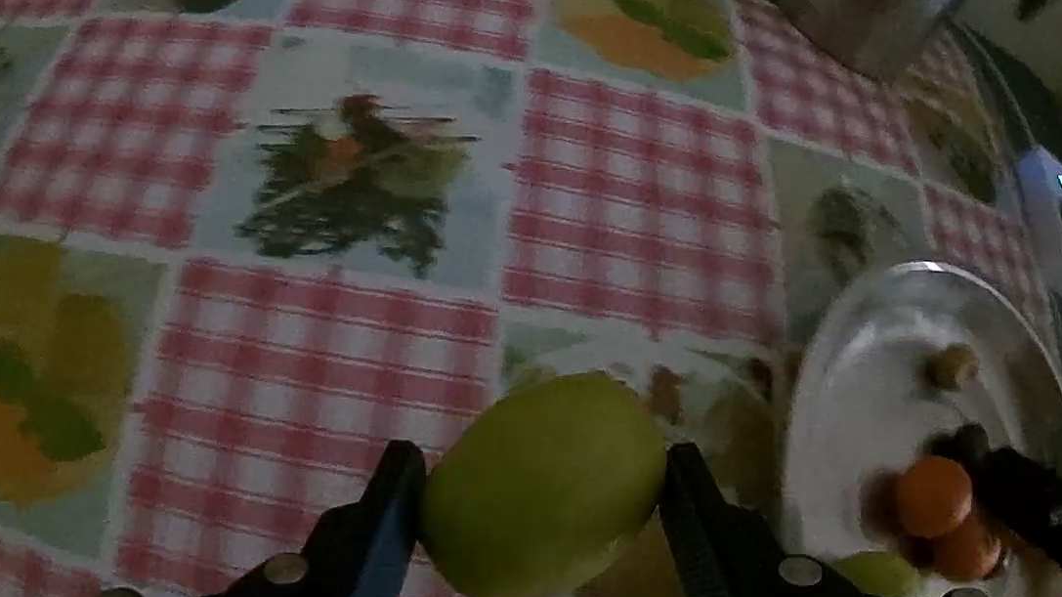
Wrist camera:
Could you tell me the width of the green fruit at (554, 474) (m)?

0.036 metres

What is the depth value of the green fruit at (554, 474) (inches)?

3.9 inches

